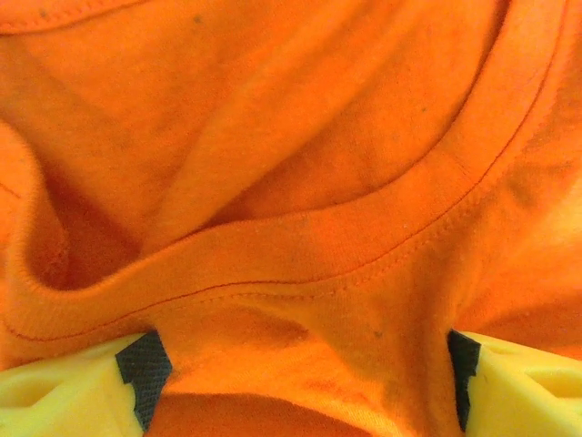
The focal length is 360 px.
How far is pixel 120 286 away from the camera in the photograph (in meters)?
0.082

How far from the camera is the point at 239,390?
100 mm

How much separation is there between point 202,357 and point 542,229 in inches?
4.22

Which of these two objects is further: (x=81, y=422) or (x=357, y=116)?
(x=357, y=116)

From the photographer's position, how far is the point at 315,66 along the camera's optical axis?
9.2cm

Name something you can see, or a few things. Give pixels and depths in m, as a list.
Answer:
- collar [300,246]: 0.096 m

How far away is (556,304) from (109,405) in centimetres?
13.0

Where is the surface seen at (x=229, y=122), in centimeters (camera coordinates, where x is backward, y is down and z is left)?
(-8.7, -2.3, 1.5)

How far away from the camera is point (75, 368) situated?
0.235 ft

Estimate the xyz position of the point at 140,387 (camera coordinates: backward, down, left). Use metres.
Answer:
(-0.086, 0.041, 0.037)

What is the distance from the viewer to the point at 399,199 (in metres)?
0.100

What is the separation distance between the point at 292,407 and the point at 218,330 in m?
0.033

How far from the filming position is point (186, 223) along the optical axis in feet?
0.290

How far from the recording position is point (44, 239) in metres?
0.081

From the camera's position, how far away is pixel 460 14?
0.093 m

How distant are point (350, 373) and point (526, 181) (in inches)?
3.03

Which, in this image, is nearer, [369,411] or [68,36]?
[68,36]
